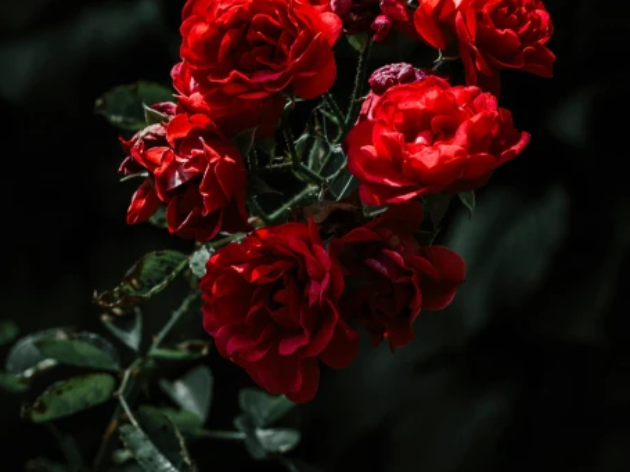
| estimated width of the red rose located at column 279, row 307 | 5.7 cm. |
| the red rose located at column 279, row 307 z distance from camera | 59.7 cm. |
